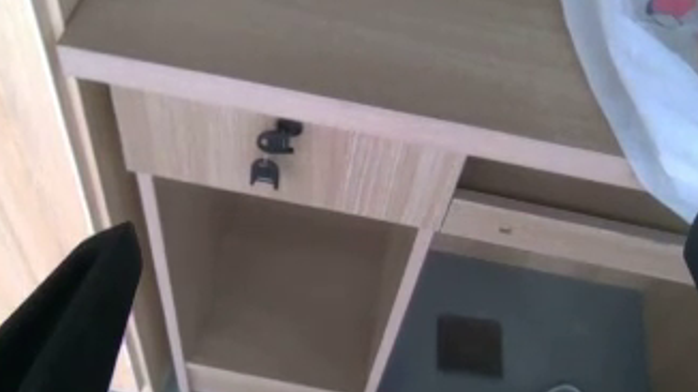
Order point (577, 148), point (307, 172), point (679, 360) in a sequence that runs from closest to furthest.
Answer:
point (577, 148)
point (307, 172)
point (679, 360)

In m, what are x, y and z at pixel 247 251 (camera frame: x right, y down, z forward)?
(-0.164, 0.094, 1.130)

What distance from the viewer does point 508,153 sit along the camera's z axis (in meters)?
0.539

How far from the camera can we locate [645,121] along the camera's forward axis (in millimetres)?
514

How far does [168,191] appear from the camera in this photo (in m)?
0.737

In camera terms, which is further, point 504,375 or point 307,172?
point 504,375

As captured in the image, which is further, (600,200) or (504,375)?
(504,375)

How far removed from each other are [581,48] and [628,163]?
0.106m

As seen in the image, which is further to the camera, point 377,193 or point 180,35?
point 377,193

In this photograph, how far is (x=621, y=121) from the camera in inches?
21.29

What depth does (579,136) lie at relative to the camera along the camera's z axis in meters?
0.540

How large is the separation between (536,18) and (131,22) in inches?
13.36

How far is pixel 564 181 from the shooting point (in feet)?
1.985

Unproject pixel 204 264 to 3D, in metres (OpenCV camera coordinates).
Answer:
(-0.205, 0.100, 0.993)

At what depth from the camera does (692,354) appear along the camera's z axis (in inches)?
42.82

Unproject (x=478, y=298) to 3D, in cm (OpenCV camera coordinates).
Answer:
(23.9, 19.2, 127.5)

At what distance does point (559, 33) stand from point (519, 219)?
0.537ft

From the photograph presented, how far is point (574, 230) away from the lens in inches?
24.34

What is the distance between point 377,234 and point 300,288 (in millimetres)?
169

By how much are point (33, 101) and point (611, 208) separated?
0.497 metres

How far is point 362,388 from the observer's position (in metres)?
0.990

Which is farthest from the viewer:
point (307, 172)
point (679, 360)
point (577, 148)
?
point (679, 360)

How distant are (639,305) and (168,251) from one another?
3.044 ft
